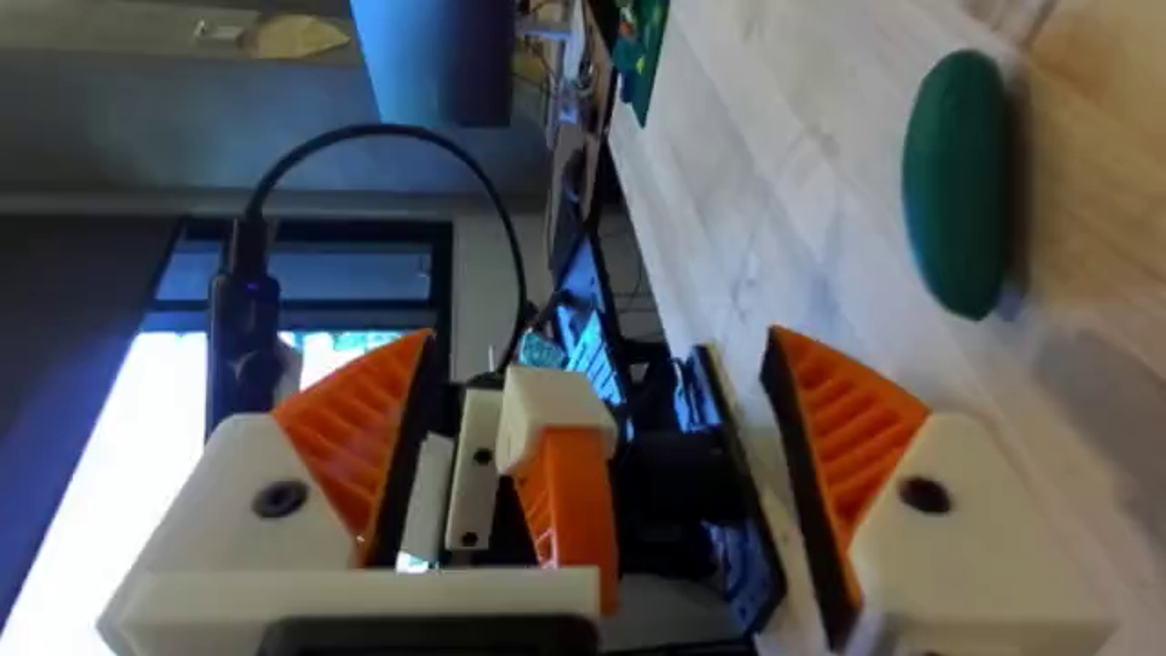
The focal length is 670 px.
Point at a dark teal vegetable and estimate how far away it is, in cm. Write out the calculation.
Position in the image: (962, 183)
Endpoints: (956, 51), (956, 312)
Span in the image = 312 - 51 = 261 px
Physical span ~ 9.0 cm
Distance from the camera = focal length * physical span / span in the image = 670 * 9.0 / 261 = 23.1 cm
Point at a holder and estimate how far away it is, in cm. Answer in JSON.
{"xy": [545, 418], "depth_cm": 22.2}
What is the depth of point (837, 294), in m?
0.34
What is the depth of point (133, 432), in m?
2.78
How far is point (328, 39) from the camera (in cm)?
331.9
